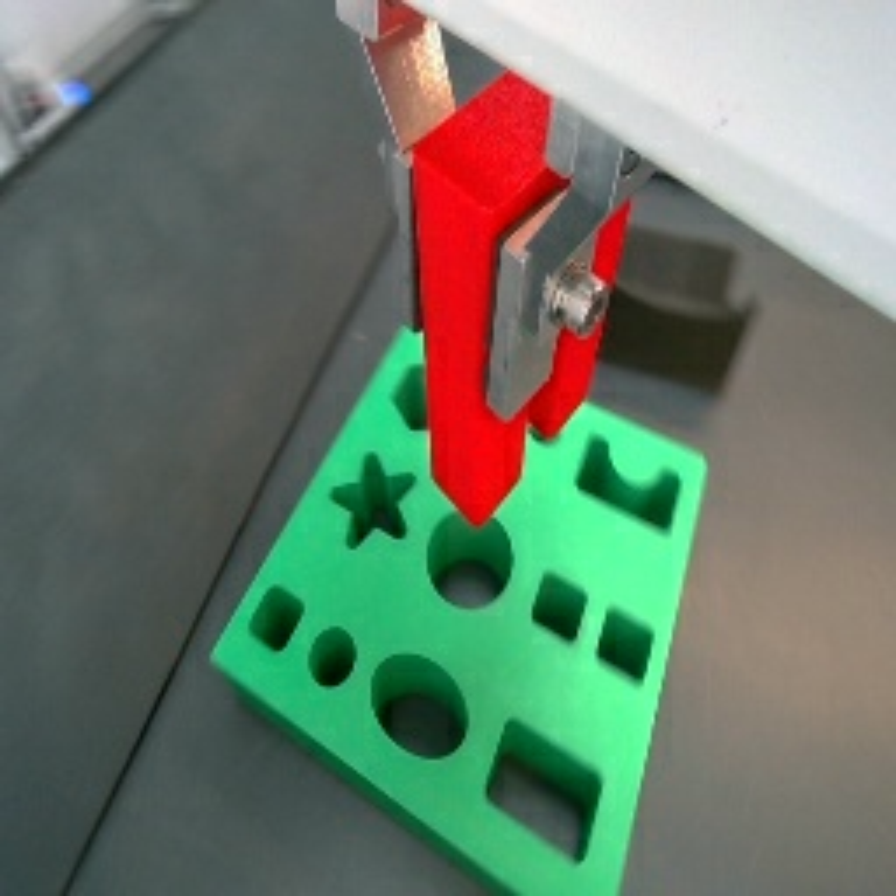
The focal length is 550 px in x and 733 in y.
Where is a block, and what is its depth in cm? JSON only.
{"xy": [495, 687], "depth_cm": 29.6}
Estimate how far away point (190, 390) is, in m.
0.389
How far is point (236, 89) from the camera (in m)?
0.452
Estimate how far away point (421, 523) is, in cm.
34.5
